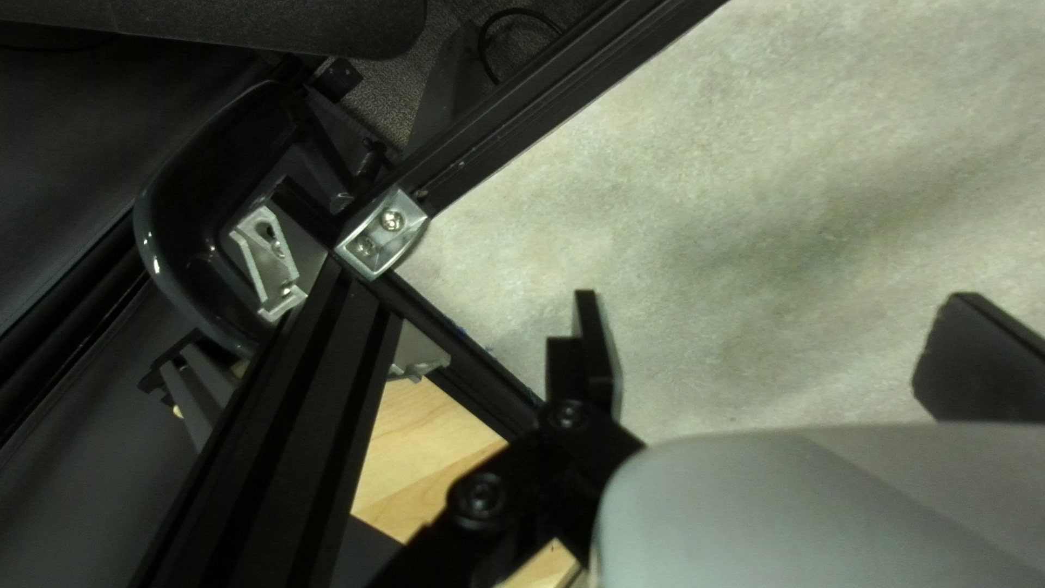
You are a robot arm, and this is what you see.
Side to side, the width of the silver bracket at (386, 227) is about 2.3 centimetres.
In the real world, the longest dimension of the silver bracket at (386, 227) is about 3.4 centimetres.
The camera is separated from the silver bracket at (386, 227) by 22.6 centimetres.
